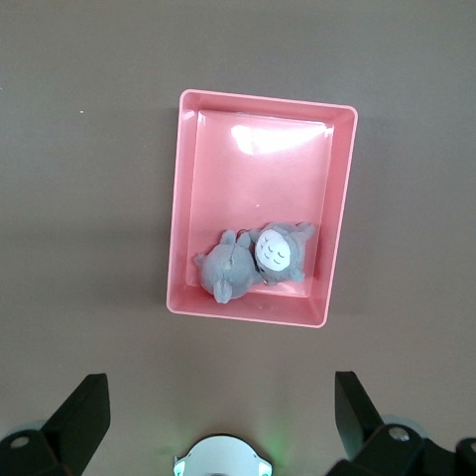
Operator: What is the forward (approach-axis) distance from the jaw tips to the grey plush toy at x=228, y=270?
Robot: Roughly 429 mm.
